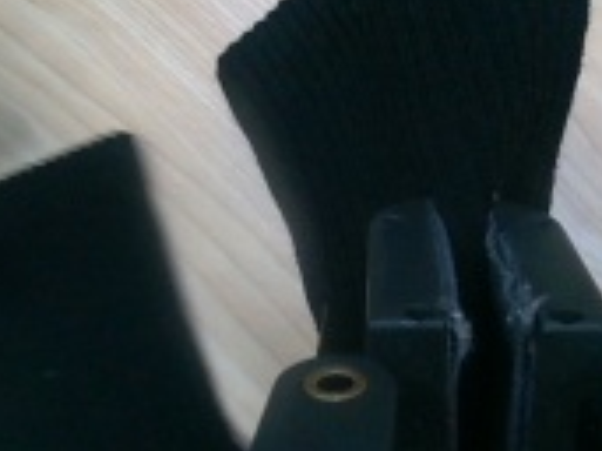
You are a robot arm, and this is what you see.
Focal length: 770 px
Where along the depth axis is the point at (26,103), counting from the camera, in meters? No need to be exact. 0.24 meters.
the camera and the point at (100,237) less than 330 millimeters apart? Yes.
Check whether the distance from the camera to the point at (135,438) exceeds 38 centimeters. No.
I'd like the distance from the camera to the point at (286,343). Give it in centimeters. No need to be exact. 20 centimeters.
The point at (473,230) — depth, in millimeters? 100 millimeters.
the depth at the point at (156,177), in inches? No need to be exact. 9 inches.
